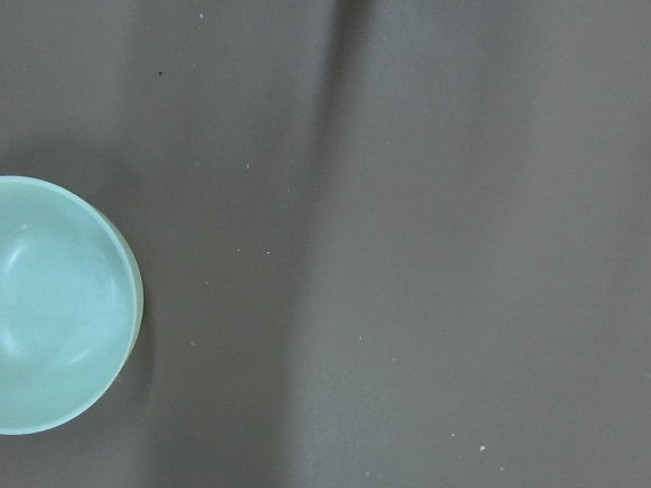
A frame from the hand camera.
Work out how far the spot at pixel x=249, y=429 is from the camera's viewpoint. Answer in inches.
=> 12.9 in or so.
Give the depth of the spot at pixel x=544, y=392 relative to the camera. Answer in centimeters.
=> 32.6 cm, roughly.
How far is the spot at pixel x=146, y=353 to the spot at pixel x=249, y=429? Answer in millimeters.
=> I get 81 mm.
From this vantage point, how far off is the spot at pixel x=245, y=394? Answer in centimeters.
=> 32.8 cm, roughly.
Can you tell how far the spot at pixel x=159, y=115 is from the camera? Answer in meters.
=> Estimated at 0.325 m.
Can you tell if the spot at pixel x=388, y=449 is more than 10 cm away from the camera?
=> Yes.
